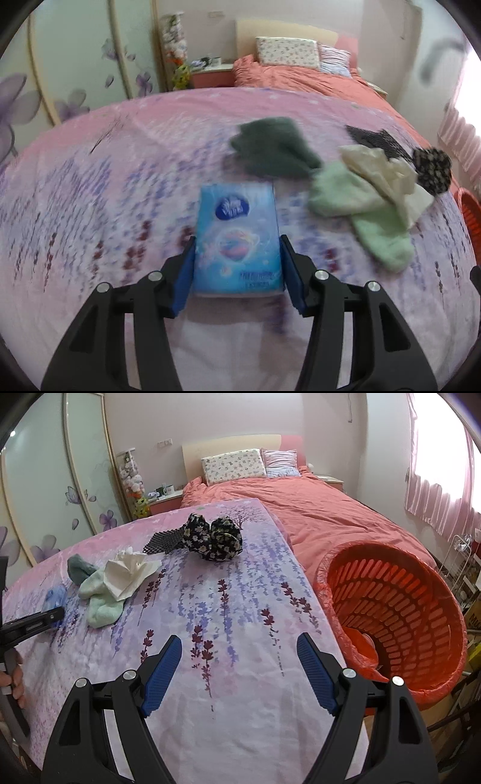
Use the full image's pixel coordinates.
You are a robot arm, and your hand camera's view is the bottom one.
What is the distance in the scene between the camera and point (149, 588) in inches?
8.68

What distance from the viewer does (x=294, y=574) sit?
214 mm

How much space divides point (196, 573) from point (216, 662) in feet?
0.408

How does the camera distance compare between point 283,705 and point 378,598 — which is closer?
point 283,705

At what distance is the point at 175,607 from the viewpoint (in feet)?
0.634

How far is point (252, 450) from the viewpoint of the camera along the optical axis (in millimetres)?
1710

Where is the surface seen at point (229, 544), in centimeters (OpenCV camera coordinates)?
(-1.3, -5.5, 22.8)

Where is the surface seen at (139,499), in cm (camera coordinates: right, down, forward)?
(-121.8, -107.5, 182.2)

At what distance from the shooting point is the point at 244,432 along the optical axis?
1675mm

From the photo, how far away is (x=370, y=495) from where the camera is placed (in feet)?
6.976

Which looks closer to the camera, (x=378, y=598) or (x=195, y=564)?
(x=195, y=564)

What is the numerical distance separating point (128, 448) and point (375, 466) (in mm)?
3437

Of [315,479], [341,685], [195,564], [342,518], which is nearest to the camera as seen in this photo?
[341,685]

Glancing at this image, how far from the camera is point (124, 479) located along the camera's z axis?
5.246 ft

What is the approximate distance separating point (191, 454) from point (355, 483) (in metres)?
2.544

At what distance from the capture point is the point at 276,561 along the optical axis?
23.5 centimetres

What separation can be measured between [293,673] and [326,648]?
38 millimetres
